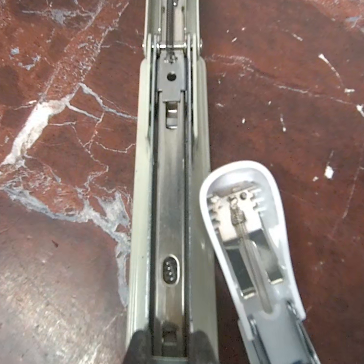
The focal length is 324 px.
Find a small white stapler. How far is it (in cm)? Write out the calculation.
Location: (252, 190)
Edge pixels: (239, 321), (301, 302)
Size in pixels = √((301 − 239)² + (321 − 302)²) = 65 px
True size ≈ 2.4 cm
Distance from the camera = focal length × true size ÷ size in pixels = 324 × 2.4 ÷ 65 = 12.0 cm
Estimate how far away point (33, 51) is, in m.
0.172
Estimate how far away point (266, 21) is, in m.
0.168
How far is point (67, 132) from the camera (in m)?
0.159
